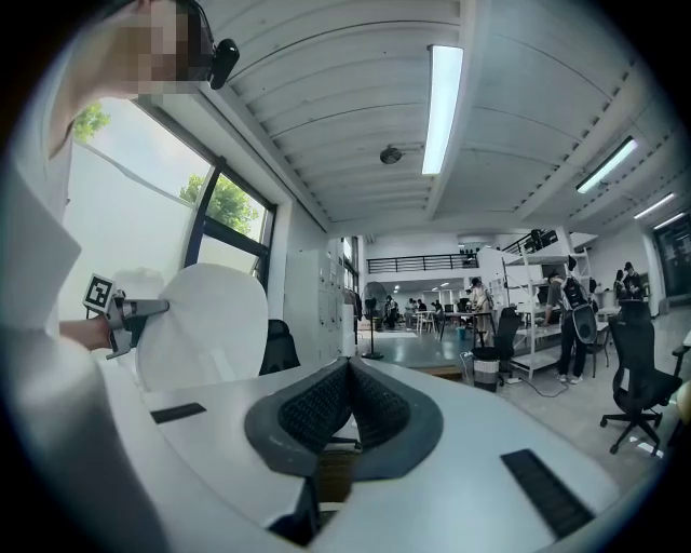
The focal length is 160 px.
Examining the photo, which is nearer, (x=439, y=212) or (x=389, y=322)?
(x=439, y=212)

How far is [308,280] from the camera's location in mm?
1655

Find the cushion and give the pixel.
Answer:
[211,323]

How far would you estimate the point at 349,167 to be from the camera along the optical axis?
70.31 inches

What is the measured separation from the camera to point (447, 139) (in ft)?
3.191

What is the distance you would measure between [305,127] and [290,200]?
0.888 meters

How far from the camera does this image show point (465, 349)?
2744mm

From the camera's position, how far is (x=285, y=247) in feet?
5.896

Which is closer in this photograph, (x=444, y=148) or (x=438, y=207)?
(x=444, y=148)

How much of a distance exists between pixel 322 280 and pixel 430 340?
3.524 m

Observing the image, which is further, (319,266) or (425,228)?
(425,228)

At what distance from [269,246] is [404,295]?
14.476 feet

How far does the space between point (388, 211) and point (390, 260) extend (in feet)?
8.227

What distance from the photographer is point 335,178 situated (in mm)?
1969

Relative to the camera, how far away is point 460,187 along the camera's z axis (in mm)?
1957

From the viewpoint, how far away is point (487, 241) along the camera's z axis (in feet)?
15.609

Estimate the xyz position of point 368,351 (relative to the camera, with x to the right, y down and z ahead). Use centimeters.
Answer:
(36.3, 159.0, 319.6)

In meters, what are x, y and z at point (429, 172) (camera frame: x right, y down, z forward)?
(0.777, -1.035, 1.368)
